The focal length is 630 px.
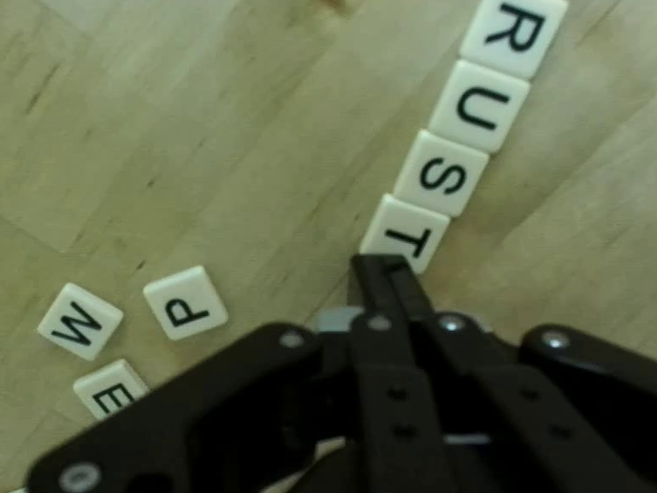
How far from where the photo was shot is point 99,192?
0.531 ft

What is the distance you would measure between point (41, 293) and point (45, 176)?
36 mm

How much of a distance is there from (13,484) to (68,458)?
0.148m

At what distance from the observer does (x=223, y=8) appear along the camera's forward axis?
0.473 feet

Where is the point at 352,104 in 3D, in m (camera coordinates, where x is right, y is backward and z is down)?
(0.006, -0.157, -0.035)

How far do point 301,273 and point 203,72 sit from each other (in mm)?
61

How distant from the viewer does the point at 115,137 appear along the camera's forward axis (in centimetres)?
15.6

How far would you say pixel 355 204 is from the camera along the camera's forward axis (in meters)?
0.169

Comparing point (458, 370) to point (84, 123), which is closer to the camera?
point (458, 370)

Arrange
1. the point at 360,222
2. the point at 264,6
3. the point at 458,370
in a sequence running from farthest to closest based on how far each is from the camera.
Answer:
the point at 360,222 > the point at 264,6 > the point at 458,370

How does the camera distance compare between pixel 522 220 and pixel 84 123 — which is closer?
pixel 84 123

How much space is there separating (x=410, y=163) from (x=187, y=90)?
0.059 meters

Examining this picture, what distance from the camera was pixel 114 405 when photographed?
188mm

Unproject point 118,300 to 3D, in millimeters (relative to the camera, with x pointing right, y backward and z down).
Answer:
(-61, -177, 16)

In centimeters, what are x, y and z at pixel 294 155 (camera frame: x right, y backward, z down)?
(-0.9, -16.1, -2.4)

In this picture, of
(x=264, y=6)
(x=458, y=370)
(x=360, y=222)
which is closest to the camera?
(x=458, y=370)

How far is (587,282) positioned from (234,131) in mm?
106

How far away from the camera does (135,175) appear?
0.161 m

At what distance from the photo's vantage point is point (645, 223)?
6.97 inches

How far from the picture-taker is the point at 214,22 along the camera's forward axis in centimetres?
14.5

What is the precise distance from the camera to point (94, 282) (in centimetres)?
17.4

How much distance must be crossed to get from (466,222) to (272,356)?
8.0cm

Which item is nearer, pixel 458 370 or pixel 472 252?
pixel 458 370
